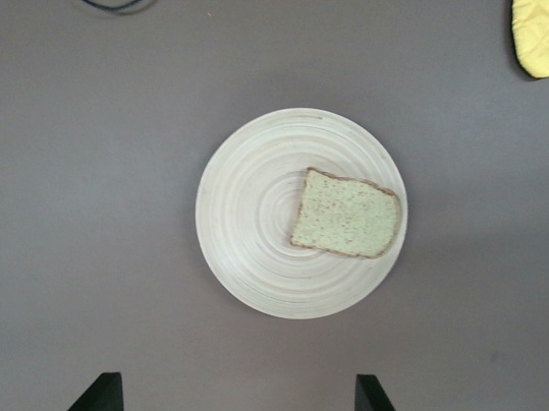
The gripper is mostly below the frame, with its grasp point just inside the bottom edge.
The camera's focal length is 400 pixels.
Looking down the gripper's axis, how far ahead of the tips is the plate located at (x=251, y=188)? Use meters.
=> about 0.432m
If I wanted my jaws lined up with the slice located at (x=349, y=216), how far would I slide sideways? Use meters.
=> right by 0.132m
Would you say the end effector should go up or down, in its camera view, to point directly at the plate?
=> up
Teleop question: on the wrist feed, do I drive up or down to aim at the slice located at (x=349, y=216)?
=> up
